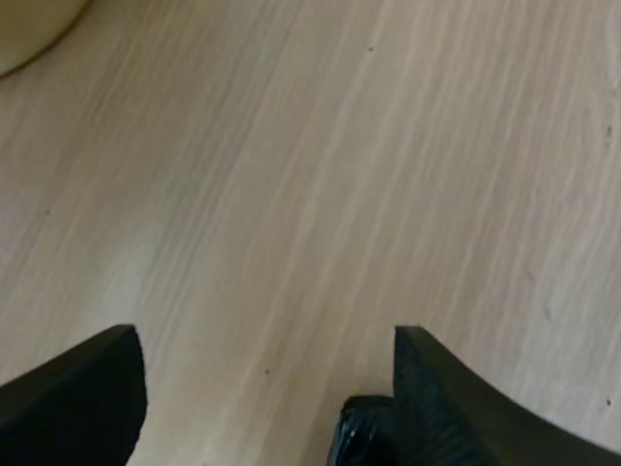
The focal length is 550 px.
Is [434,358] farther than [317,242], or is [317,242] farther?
[317,242]

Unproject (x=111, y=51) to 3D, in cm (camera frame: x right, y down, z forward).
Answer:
(-7.0, -6.4, 19.1)

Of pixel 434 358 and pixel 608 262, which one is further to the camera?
pixel 608 262

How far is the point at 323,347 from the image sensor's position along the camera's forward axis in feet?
0.572

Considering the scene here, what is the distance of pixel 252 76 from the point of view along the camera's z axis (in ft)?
0.617

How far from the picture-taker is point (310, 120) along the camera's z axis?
18.5cm

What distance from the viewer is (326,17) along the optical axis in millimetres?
190

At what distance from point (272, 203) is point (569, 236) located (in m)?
0.098

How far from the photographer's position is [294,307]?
17.6 centimetres

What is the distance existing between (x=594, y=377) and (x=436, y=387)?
10.3cm

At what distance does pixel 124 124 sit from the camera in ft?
0.614

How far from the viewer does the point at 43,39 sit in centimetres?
18.1

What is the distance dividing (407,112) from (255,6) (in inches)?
2.62

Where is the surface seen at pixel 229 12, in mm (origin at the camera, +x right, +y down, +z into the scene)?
(-29, -79, 192)

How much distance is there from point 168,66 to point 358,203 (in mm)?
82

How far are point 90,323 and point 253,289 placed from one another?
0.053 metres

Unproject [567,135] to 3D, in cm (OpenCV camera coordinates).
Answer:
(8.7, -3.3, 18.1)

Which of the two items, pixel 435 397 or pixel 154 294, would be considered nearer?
pixel 435 397

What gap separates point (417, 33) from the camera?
7.42 inches

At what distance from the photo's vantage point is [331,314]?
17.6 cm

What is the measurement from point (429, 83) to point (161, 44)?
0.095 meters
